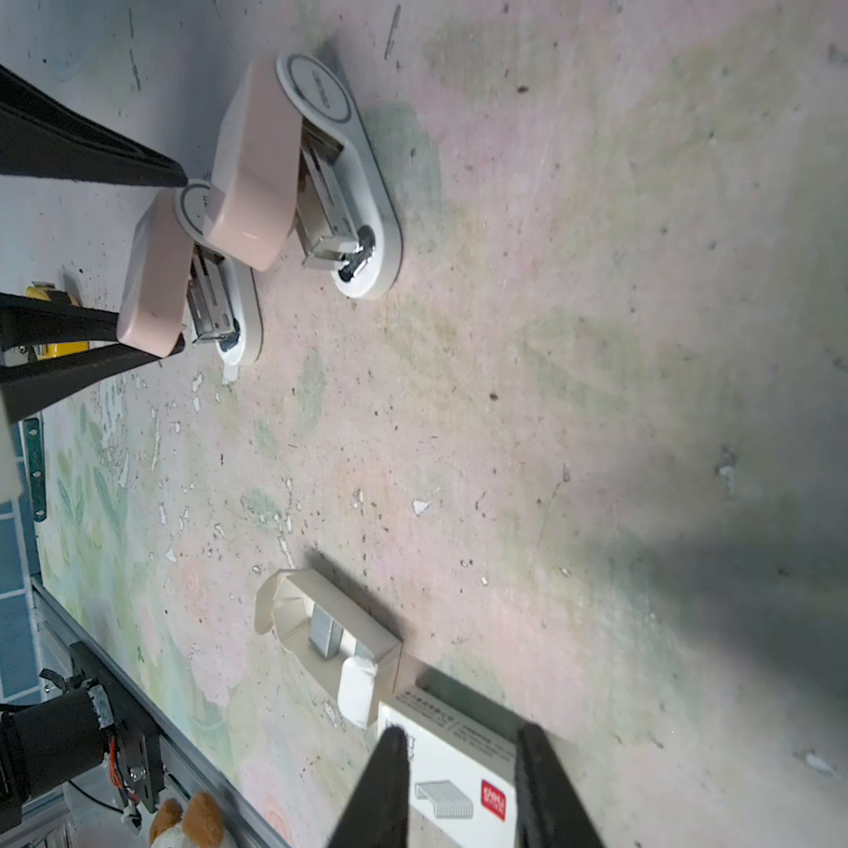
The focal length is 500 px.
You point straight at the printed white sleeve at 462,802 after moving 4 mm to the right and 58 mm down.
Distance from the fingertips to the staples at 329,635: 113 mm.
Seen from the camera, the printed white sleeve at 462,802 lies at a depth of 144 mm.
